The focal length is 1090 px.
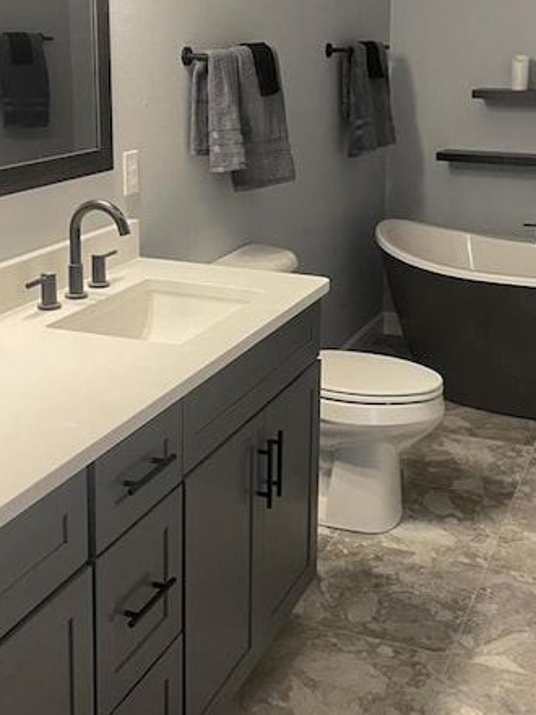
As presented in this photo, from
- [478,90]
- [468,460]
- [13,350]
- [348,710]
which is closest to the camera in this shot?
[13,350]

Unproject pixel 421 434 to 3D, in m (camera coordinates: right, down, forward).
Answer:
(0.44, 0.22, 3.14)

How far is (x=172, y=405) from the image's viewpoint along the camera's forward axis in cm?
195

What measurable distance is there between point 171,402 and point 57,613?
404mm

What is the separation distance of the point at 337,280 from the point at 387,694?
2198 millimetres

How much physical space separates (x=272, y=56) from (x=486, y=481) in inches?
60.7

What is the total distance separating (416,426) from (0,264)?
1.31 m

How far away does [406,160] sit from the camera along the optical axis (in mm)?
4903

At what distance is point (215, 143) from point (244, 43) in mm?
479

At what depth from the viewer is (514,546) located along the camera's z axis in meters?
3.18

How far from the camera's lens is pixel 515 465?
372 centimetres

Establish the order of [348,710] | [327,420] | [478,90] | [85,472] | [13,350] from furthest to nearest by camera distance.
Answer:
[478,90]
[327,420]
[348,710]
[13,350]
[85,472]

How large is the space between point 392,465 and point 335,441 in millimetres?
207

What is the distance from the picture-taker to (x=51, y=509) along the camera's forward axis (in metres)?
1.62

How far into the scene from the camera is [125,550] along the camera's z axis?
73.1 inches

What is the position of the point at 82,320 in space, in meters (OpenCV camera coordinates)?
(-0.40, -0.08, 2.37)

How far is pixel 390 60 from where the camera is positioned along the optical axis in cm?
480

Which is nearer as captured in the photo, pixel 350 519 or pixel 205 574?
pixel 205 574

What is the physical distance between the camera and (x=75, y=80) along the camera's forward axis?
2498 mm

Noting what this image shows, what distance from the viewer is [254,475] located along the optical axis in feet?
7.76

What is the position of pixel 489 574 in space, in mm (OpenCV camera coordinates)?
(609, 589, 3036)

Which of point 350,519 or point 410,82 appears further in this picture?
point 410,82

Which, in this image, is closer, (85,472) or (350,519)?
(85,472)
